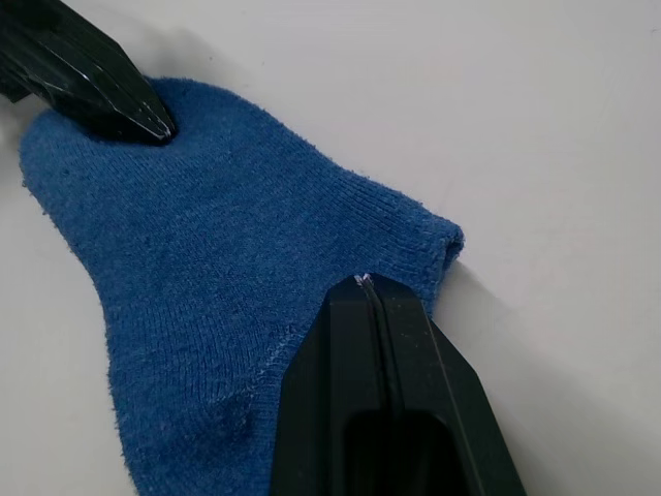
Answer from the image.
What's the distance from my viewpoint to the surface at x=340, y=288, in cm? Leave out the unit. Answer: 8.4
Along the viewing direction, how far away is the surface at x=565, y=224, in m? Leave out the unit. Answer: 0.117
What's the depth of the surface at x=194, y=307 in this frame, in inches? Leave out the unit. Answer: 3.9
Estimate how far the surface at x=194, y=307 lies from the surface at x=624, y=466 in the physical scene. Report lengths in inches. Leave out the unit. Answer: 4.0
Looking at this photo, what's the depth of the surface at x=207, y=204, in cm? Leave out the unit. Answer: 11.8
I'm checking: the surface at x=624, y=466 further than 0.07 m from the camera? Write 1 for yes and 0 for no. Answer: 1
